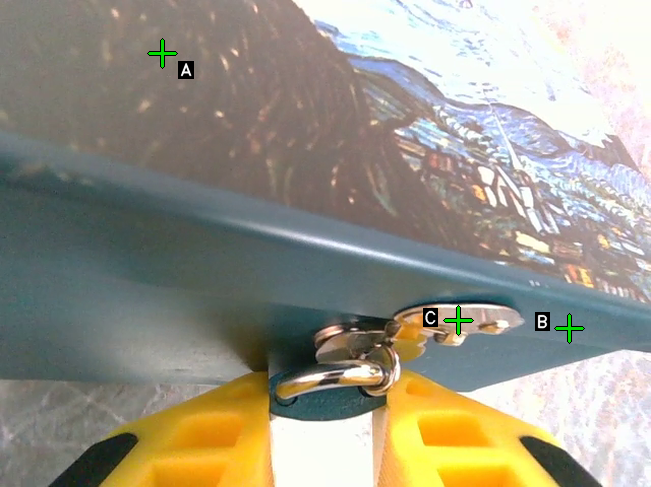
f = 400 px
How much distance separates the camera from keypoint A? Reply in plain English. Relative to the camera, keypoint A sits at a depth of 5.3 cm.
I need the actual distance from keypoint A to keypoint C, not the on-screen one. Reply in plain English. The 3D distance between keypoint A and keypoint C comes to 6.0 cm.
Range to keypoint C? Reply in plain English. The distance from the camera to keypoint C is 6.6 cm.
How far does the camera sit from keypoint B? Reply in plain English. From the viewpoint of this photo, keypoint B is 8.2 cm away.
